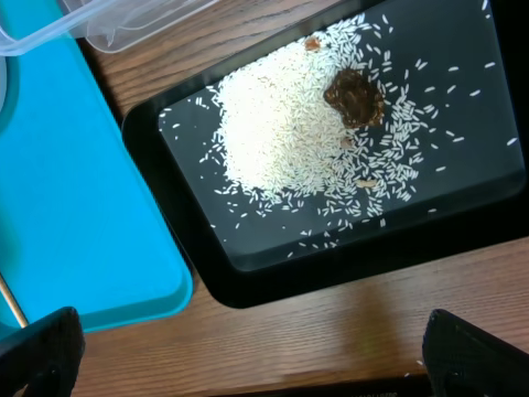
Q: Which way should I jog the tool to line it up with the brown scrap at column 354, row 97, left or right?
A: right
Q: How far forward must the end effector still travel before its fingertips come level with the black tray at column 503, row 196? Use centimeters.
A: 17.4 centimetres
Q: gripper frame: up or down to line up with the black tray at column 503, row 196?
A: down
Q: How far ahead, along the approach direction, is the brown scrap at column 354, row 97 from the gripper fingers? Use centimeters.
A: 17.3 centimetres
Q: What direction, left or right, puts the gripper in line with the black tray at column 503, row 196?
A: right
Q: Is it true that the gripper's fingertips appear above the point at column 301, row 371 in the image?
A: yes
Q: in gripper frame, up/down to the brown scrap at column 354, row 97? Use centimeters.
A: 3.2 centimetres up
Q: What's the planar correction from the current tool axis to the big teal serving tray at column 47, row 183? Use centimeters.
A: 19.5 centimetres left, 5.8 centimetres down
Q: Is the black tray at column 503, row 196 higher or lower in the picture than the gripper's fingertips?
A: higher
